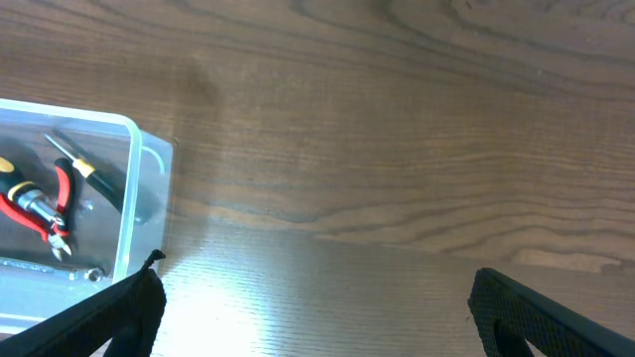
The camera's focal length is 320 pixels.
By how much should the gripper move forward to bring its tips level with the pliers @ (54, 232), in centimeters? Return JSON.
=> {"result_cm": 20.8}
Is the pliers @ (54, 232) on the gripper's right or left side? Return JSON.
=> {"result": "left"}
